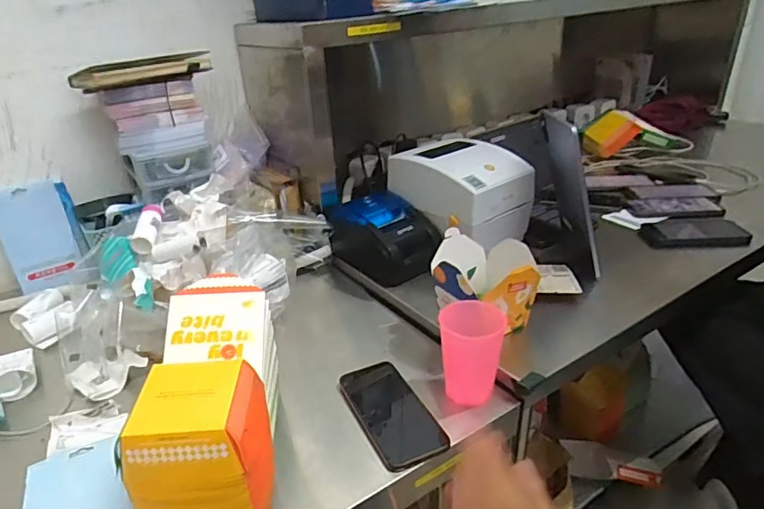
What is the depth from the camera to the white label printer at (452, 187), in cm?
92.6
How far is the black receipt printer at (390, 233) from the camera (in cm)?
91.2
